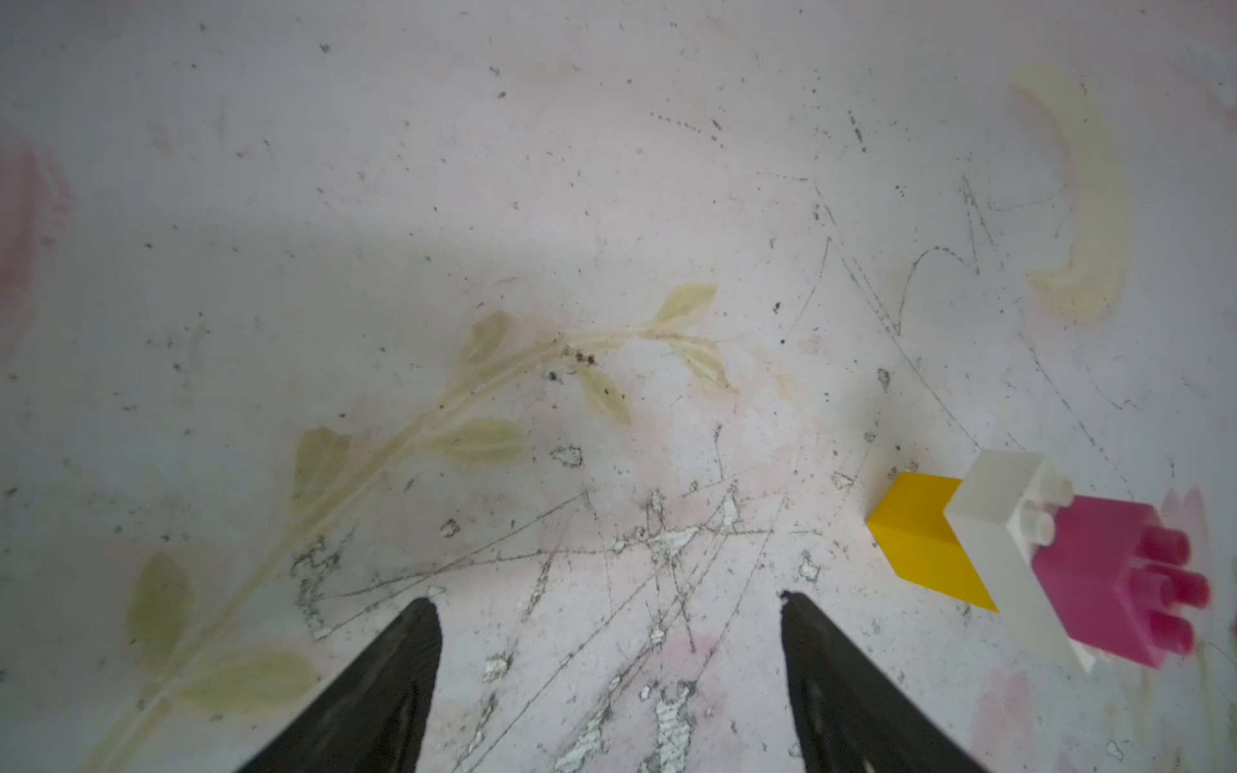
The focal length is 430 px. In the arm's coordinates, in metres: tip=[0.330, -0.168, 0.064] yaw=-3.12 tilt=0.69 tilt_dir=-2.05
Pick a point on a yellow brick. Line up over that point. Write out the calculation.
Yellow brick: pixel (908, 524)
Where the gripper would land: (556, 562)
Gap right in the picture: about 0.141 m
Gap up in the picture: about 0.003 m
Picture right, in the arm's axes = (cos(yaw), sin(yaw)) = (cos(-3.12), sin(-3.12)) = (-1.000, -0.022)
Picture up, in the arm's axes = (-sin(yaw), cos(yaw)) = (0.022, -1.000)
Move = gap right * picture right + gap up * picture up = 0.141 * (-1.000, -0.022) + 0.003 * (0.022, -1.000) = (-0.141, -0.006) m
Target = tip + move = (0.330, -0.168) + (-0.141, -0.006) = (0.189, -0.174) m
Length of the move = sqrt((-0.141)^2 + (-0.006)^2) = 0.141 m
Lined up before the move (within 0.02 m)? 0.141 >= 0.02, so no
